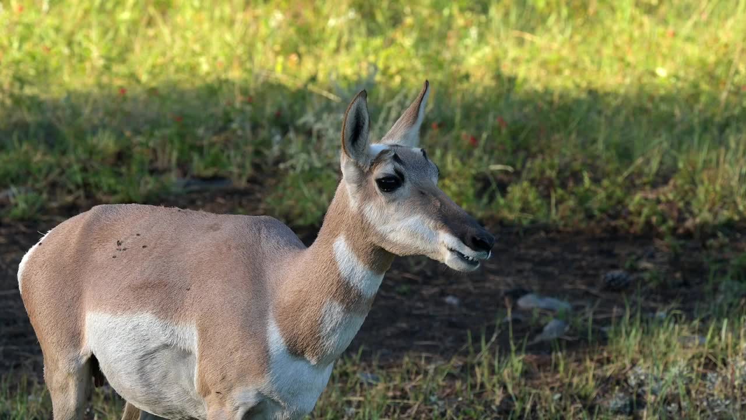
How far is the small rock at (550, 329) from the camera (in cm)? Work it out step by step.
Edges: (534, 343), (558, 319)
True size ≈ 18.6 cm
Apparent size = √((558 − 534)² + (343 − 319)²) = 34 px
Focal length ≈ 2070 px
Distance = focal length × true size ÷ apparent size = 2070 × 18.6 ÷ 34 = 1132.4 cm
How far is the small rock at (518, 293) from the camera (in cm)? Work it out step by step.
Edges: (503, 295), (530, 292)
True size ≈ 15.9 cm
Apparent size = √((530 − 503)² + (295 − 292)²) = 27 px
Distance = focal length × true size ÷ apparent size = 2070 × 15.9 ÷ 27 = 1219.0 cm
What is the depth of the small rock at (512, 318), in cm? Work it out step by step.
Edges: (504, 316), (526, 320)
True size ≈ 12.5 cm
Apparent size = √((526 − 504)² + (320 − 316)²) = 22 px
Distance = focal length × true size ÷ apparent size = 2070 × 12.5 ÷ 22 = 1176.1 cm
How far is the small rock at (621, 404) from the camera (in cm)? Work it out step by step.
Edges: (606, 403), (632, 403)
True size ≈ 12.5 cm
Apparent size = 632 − 606 = 26 px
Distance = focal length × true size ÷ apparent size = 2070 × 12.5 ÷ 26 = 995.2 cm
